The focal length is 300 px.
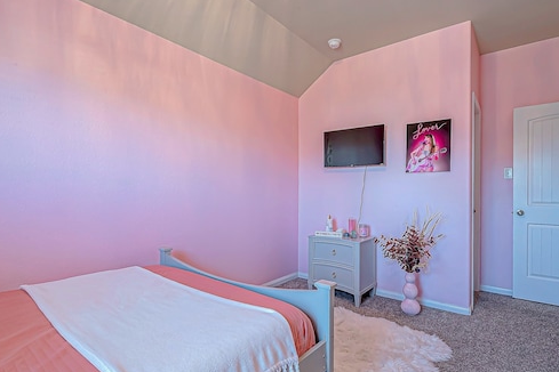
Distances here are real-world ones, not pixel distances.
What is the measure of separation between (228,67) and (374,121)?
164cm

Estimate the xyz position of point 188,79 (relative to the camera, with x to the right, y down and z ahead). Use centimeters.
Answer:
(-79, -93, 253)

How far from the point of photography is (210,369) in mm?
998

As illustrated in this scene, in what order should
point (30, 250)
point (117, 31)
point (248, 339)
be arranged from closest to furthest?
point (248, 339) → point (30, 250) → point (117, 31)

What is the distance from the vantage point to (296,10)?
8.23 ft

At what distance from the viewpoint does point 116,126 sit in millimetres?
2083

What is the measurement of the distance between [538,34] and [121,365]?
4107 millimetres

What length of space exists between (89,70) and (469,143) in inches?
121

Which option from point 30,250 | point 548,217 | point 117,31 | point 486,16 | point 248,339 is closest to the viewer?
point 248,339

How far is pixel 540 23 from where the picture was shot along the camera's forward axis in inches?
106

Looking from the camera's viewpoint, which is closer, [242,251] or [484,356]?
[484,356]

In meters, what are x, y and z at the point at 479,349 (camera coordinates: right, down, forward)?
(1.37, 1.12, 2.22)

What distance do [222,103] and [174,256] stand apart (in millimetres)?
1440

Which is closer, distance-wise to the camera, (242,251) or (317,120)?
(242,251)

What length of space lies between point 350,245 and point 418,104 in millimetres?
1552

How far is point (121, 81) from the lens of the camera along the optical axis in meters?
2.10

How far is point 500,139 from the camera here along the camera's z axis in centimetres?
334

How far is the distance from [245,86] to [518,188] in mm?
3002

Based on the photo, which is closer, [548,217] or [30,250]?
[30,250]

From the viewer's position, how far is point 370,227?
332 centimetres

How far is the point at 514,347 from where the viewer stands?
2257 millimetres

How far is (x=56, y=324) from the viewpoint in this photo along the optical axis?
3.90ft

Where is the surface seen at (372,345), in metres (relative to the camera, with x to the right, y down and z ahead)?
(0.64, 1.10, 2.23)
